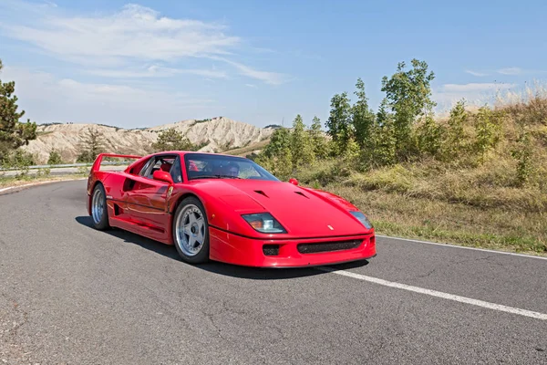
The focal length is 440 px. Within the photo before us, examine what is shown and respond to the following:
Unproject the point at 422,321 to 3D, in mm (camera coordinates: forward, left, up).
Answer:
(2809, -953, -889)

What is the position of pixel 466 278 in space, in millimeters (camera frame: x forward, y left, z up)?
(3939, -1728, -862)

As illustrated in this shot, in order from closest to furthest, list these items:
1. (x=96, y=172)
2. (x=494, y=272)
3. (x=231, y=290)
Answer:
(x=231, y=290) → (x=494, y=272) → (x=96, y=172)

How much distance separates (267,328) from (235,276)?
48.7 inches

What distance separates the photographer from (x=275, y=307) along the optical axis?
10.1 feet

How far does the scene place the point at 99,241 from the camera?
5.47 m

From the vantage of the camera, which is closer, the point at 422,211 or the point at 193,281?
the point at 193,281

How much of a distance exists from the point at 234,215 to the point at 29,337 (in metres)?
1.86

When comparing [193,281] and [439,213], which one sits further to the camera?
[439,213]

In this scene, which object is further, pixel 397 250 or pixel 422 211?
pixel 422 211

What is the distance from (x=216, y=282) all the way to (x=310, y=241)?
0.87m

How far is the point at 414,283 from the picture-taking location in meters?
3.74

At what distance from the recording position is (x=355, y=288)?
11.6ft

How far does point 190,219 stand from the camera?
14.7 ft

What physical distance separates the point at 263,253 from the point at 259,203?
0.60 meters

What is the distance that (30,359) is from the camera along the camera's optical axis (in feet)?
7.32

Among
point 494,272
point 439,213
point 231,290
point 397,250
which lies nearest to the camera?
point 231,290

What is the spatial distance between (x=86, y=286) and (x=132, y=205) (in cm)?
208

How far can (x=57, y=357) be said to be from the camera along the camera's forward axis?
89.0 inches

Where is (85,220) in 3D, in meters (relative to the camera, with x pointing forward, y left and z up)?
(7.38, 3.16, -0.64)

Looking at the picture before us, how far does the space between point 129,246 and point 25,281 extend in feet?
5.04

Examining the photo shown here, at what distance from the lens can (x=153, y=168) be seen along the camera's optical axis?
5883 millimetres

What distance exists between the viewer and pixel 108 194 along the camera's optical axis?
620cm
